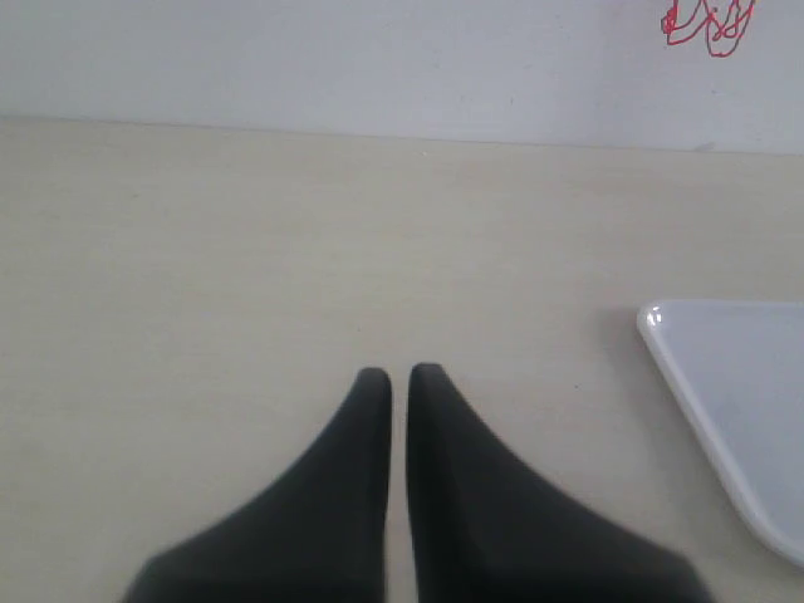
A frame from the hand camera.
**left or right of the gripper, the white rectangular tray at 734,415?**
From what I can see, right.

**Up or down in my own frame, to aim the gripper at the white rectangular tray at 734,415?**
The gripper should go down.

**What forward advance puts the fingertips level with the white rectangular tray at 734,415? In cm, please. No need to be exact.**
About 21cm, forward only.

